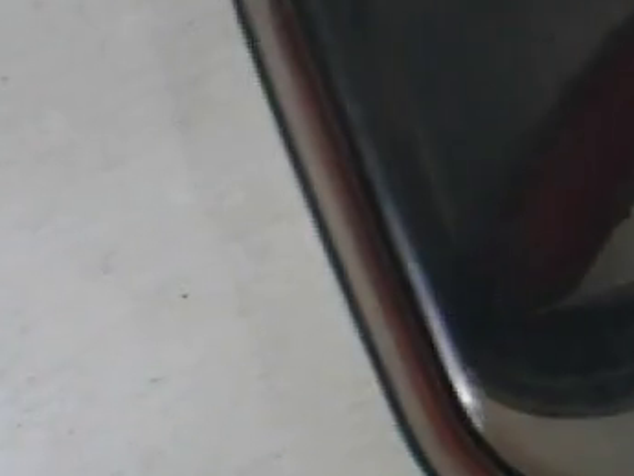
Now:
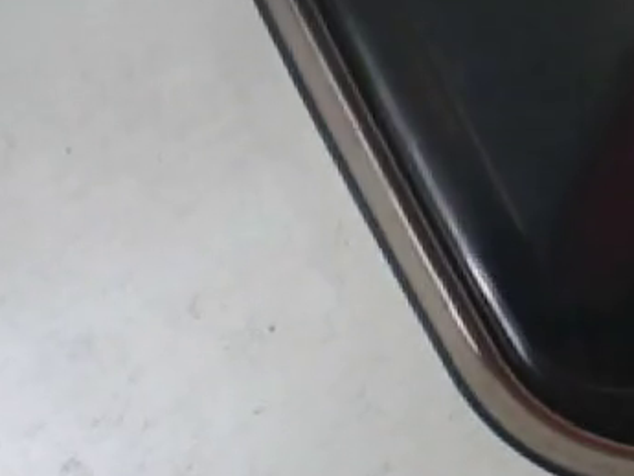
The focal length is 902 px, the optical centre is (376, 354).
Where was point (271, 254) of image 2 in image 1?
[193, 220]
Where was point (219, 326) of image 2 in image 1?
[127, 287]
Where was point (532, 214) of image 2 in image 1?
[459, 216]
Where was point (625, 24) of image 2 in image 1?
[566, 52]
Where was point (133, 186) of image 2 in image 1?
[58, 130]
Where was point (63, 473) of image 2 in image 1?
out of view
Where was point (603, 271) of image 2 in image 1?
[520, 280]
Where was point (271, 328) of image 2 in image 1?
[181, 295]
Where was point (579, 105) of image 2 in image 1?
[516, 120]
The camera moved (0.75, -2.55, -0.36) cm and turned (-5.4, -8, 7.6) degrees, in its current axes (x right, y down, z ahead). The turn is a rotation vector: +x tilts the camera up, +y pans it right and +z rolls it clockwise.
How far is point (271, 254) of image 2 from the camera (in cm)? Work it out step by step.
Same point in image 1: (193, 220)
Lens distortion: small
Corrected for the turn = (193, 220) rotated by (5.4, 8, -7.6) degrees = (297, 153)
Shift in y = 153 - 254 = -101 px
Pixels from centre = 153 - 354 = -201 px
Depth = (focal length * move down - pixels from centre * move ahead) / shift = (902 * (-2.55) - (-201) * (-0.36)) / (-101) = (-2300.1 - 72.36) / (-101) = -2372.46 / (-101) = 23.5 cm
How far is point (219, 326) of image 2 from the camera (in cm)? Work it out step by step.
Same point in image 1: (127, 287)
Lens distortion: small
Corrected for the turn = (127, 287) rotated by (5.4, 8, -7.6) degrees = (244, 229)
Shift in y = 229 - 326 = -97 px
Pixels from centre = 229 - 354 = -125 px
Depth = (focal length * move down - pixels from centre * move ahead) / shift = (902 * (-2.55) - (-125) * (-0.36)) / (-97) = (-2300.1 - 45) / (-97) = -2345.1 / (-97) = 24.2 cm
